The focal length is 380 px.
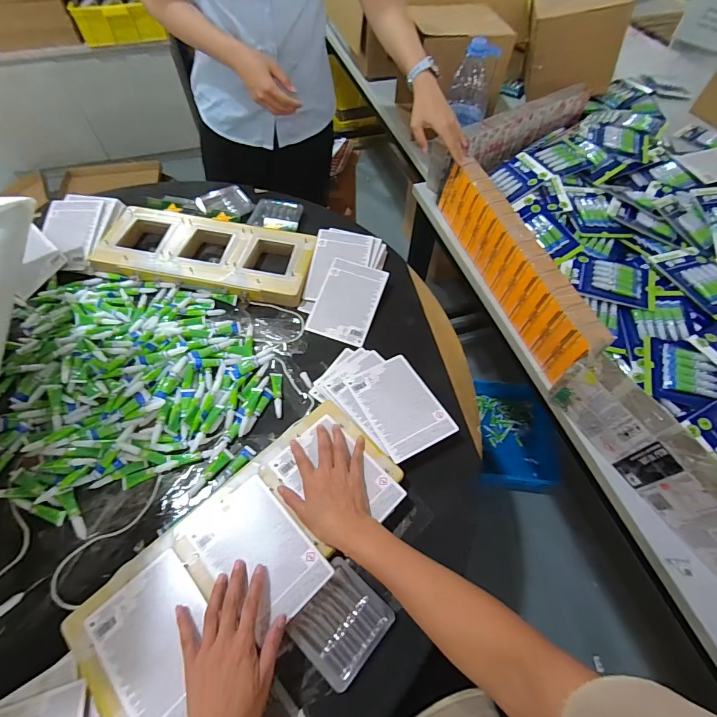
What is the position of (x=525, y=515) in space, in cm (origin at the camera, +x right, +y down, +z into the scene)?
(55.1, 51.7, 126.5)

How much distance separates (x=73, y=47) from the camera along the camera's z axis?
5.828 ft

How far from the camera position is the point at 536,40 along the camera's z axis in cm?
107.0

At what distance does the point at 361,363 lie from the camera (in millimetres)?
674

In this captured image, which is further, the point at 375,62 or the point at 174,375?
the point at 375,62

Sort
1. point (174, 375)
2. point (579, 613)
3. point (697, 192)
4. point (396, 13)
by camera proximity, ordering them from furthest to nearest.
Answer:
point (579, 613)
point (697, 192)
point (396, 13)
point (174, 375)

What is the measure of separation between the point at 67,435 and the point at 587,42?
1543 mm

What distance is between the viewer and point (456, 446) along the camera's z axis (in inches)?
23.94

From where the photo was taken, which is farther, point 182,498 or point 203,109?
point 203,109

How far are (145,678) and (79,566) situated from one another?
182mm

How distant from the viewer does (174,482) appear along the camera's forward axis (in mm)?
571

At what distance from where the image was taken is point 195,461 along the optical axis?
586 millimetres

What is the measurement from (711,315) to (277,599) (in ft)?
2.731

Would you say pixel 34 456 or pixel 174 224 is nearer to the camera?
pixel 34 456

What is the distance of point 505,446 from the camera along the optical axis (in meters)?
1.419

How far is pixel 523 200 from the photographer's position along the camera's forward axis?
0.823 meters

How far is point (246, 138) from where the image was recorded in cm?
91.0

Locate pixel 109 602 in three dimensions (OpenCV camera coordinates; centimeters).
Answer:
(-29.8, 29.3, 46.0)

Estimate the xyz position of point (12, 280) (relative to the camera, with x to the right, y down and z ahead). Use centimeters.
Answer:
(-53.0, -11.9, 58.6)

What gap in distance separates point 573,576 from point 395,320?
3.392ft

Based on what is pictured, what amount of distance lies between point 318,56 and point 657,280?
2.798ft

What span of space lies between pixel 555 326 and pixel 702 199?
0.587 m

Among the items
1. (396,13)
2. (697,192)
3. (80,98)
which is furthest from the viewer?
(80,98)
